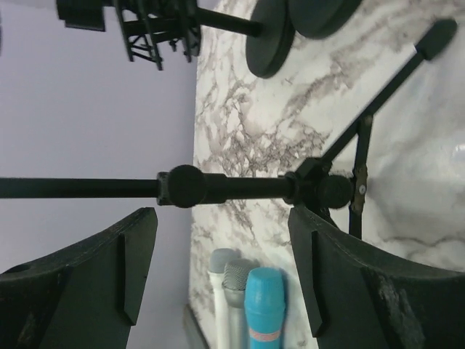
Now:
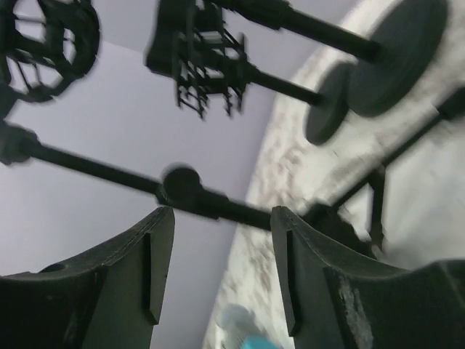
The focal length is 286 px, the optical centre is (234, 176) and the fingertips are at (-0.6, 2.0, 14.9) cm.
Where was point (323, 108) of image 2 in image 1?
[265, 38]
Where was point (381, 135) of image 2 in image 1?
[337, 54]
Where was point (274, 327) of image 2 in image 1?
[266, 255]
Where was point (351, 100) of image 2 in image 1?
[297, 23]
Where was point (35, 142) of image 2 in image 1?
out of view
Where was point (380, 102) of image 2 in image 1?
[332, 21]
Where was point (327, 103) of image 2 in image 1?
[268, 32]
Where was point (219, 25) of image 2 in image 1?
out of view
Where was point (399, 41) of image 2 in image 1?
out of view
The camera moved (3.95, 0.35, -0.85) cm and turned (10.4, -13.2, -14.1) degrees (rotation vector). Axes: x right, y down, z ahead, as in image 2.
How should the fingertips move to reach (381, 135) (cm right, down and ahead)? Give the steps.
Same point in image 1: (337, 54)
Lens distortion: small
With the camera's turn undone = (337, 54) rotated by (-10.4, 13.2, 14.1) degrees = (435, 138)
Disparity in x = 435 - 381 = 54 px
Pixels from centre = 435 - 234 = 201 px
Depth = (focal length · move right - pixels from centre · move ahead) / disparity = (286 · 3.95 - 201 · (-0.85)) / 54 = (1129.7 - (-170.85)) / 54 = 1300.55 / 54 = 24.1 cm
Right of the camera = (x - centre x) · depth / focal length = (381 - 234) · 24.1 / 286 = 12.4 cm
Down from the camera = (y - centre y) · depth / focal length = (135 - 176) · 24.1 / 286 = -3.5 cm
From the fingertips = (right, down, depth) - fingertips = (12.4, -3.5, 24.1) - (-0.6, 2.0, 14.9) = (13.0, -5.5, 9.2) cm
If I closed now, would that point be between the fingertips? no
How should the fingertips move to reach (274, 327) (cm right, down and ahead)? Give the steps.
Same point in image 1: (266, 255)
Lens distortion: small
With the camera's turn undone = (266, 255) rotated by (-10.4, 13.2, 14.1) degrees = (310, 335)
Disparity in x = 310 - 274 = 36 px
Pixels from centre = 310 - 234 = 76 px
Depth = (focal length · move right - pixels from centre · move ahead) / disparity = (286 · 3.95 - 76 · (-0.85)) / 36 = (1129.7 - (-64.6)) / 36 = 1194.3 / 36 = 33.2 cm
Right of the camera ≈ 4.7 cm
Down from the camera ≈ 17.8 cm
From the fingertips = (right, down, depth) - fingertips = (4.7, 17.8, 33.2) - (-0.6, 2.0, 14.9) = (5.3, 15.8, 18.3) cm
If I closed now, would that point be between the fingertips? no
